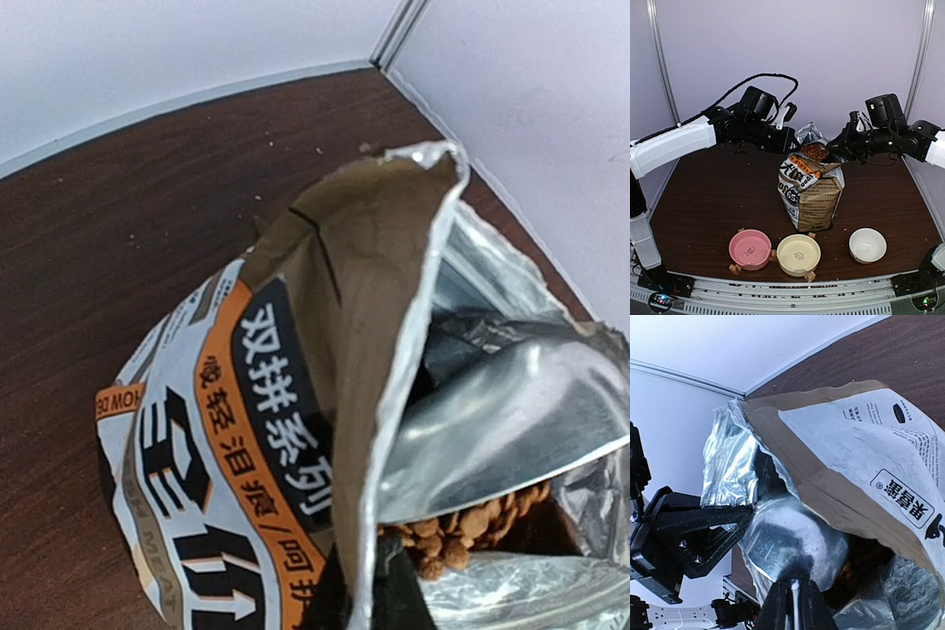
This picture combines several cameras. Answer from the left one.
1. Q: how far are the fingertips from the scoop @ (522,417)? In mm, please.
48 millimetres.
